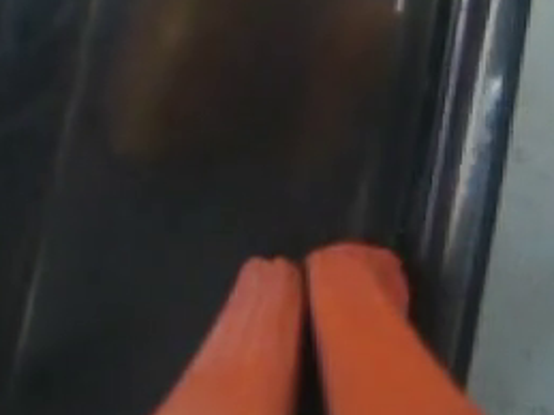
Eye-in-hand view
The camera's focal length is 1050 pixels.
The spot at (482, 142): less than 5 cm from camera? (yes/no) No
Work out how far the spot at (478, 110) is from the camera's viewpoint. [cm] About 11.8 cm.
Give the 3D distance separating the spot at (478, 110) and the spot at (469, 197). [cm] Close to 1.0 cm.
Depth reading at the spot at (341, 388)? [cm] Estimated at 9.0 cm.
